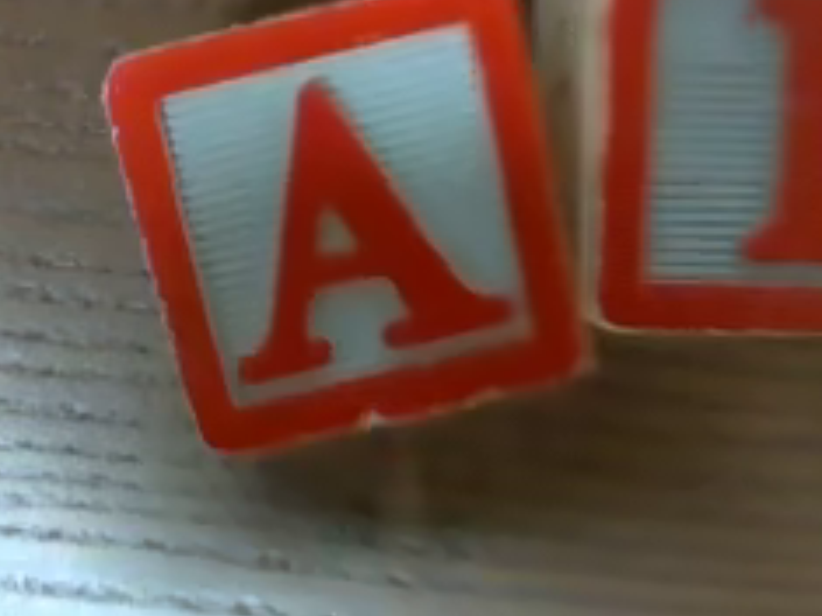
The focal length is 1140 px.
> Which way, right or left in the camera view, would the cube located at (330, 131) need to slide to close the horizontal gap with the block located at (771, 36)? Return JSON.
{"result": "right"}
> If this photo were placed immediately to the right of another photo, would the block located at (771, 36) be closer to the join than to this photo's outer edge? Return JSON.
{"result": "no"}
